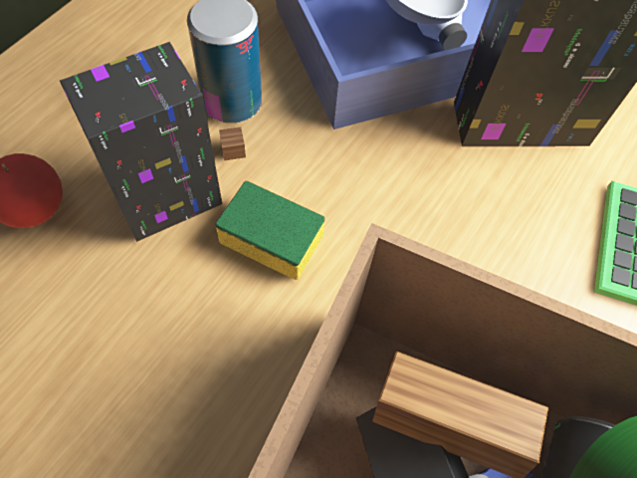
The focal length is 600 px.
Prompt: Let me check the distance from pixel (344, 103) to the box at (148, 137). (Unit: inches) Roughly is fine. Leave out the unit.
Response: 9

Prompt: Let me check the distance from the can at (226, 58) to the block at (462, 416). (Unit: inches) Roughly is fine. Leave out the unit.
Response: 15

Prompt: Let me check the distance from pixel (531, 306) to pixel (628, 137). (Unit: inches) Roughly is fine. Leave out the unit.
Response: 15

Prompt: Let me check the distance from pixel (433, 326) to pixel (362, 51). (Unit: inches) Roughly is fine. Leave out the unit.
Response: 15

